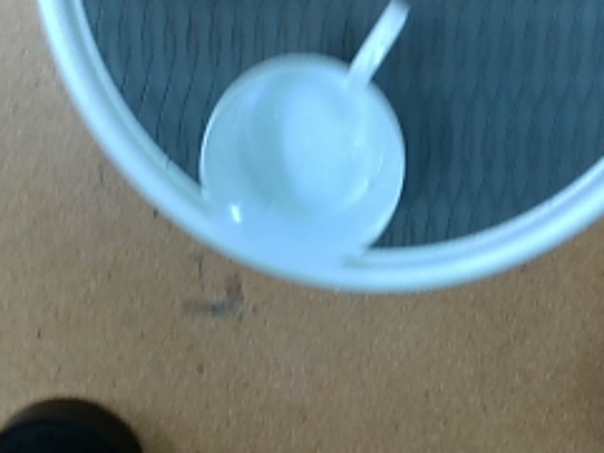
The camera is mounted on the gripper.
[request] Point [101, 431] vs point [303, 179], which is nearer the lens?
[reply] point [303, 179]
[request] Estimate depth: point [33, 23]. (in inches)
[reply] 20.4 inches
[request] Estimate the camera's range to point [99, 315]. (in inches)
[reply] 22.5 inches
[request] What is the distance between the camera and point [212, 330]? (in inches)
[reply] 22.5 inches
[request] How far does the camera sit from point [119, 305]? (in inches)
[reply] 22.4 inches
[request] Give the depth of point [512, 66] relative to the camera. (in inches)
[reply] 13.4 inches
